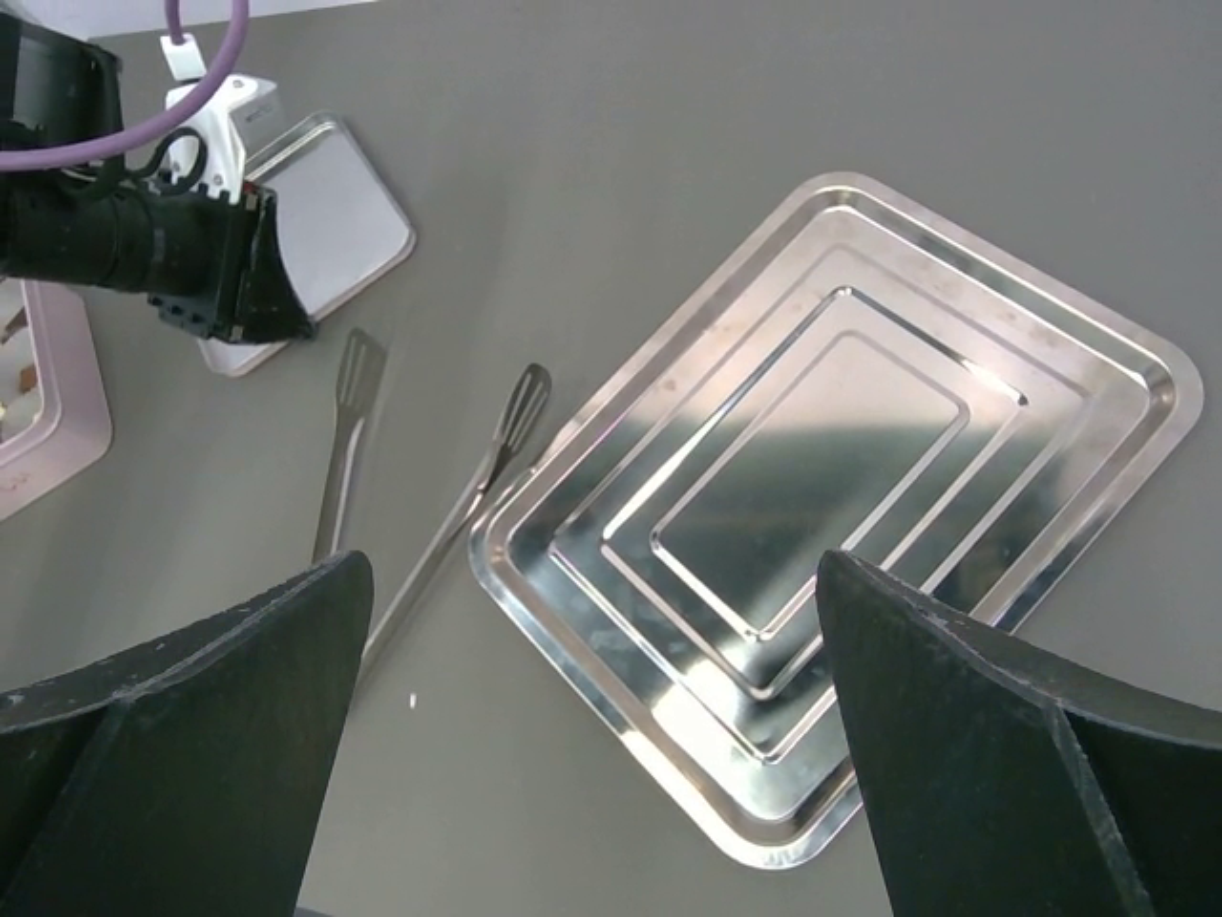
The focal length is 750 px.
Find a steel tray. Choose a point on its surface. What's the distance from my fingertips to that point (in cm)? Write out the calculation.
Where the fingertips would meet: at (592, 566), depth ≈ 14.9 cm
Steel tray: at (881, 390), depth ≈ 42.8 cm
Forward = object depth - fingertip depth = 42.8 - 14.9 = 27.9 cm
Right of the fingertips ≈ 15.9 cm
Down from the fingertips ≈ -6.3 cm
Total distance = sqrt(forward^2 + right^2 + down^2) = sqrt(27.9^2 + 15.9^2 + (-6.3)^2) = 32.7 cm
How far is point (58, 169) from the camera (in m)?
0.366
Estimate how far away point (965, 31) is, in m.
0.500
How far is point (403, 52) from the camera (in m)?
0.637
